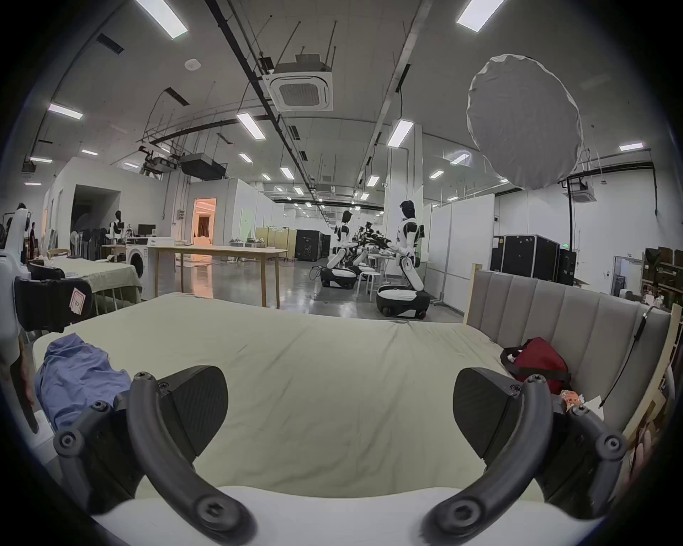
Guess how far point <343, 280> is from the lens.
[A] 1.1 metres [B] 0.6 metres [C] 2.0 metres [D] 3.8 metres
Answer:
[D] 3.8 metres
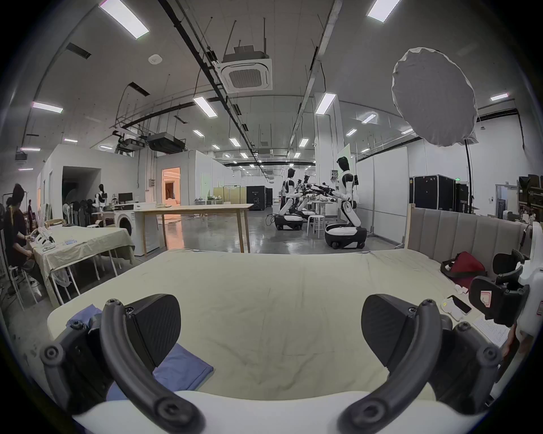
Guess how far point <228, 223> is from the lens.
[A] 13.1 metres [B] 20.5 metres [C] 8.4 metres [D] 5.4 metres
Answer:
[D] 5.4 metres
